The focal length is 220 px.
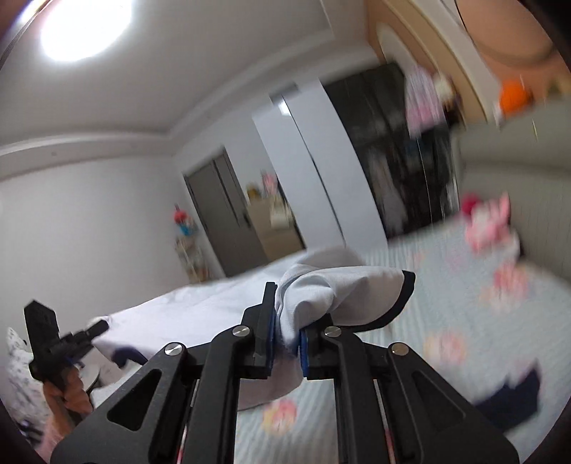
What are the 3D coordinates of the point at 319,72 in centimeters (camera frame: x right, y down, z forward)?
(39.0, -178.9, 196.3)

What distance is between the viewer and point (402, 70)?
1437mm

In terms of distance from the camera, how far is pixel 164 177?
290.1 cm

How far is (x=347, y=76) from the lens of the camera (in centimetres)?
165.5

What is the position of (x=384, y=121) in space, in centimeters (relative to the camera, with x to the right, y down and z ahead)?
(92.2, -101.6, 168.6)

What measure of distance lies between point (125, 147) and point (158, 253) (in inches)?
56.98

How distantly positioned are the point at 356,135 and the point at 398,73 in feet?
2.72

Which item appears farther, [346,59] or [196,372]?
[346,59]

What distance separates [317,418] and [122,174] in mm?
3083

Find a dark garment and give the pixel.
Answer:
(513, 396)

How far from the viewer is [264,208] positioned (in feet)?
7.72

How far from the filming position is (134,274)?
2049mm

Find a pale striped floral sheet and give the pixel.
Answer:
(463, 321)

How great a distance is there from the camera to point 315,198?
2071 millimetres

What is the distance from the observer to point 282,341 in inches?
3.28

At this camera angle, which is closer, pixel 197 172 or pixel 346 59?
pixel 346 59

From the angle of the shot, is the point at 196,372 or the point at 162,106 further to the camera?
the point at 162,106

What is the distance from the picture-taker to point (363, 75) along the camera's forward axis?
159.7 cm

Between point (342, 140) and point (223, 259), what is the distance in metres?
2.45

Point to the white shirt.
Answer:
[321, 292]
